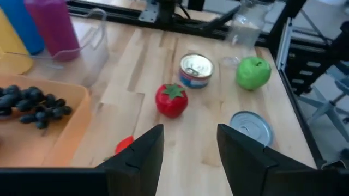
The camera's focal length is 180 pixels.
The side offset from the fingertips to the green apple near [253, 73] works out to 16.8 centimeters to the right.
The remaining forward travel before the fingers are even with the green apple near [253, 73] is 30.6 centimeters.
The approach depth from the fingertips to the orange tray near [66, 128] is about 12.9 centimeters.
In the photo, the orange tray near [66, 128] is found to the left of the gripper.
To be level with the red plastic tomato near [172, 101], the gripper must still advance 21.1 centimeters.
